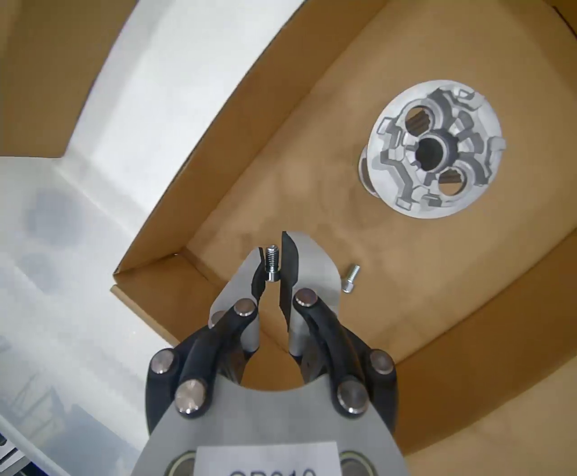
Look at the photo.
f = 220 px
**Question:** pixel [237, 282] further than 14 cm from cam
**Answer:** Nope.

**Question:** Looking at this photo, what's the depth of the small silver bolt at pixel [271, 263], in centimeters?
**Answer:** 11.8 cm.

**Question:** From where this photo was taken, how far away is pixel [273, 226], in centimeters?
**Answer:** 17.1 cm.

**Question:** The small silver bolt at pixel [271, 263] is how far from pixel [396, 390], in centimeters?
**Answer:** 7.5 cm.

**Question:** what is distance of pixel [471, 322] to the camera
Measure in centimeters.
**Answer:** 15.9 cm.

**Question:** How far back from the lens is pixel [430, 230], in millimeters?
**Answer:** 153 mm.

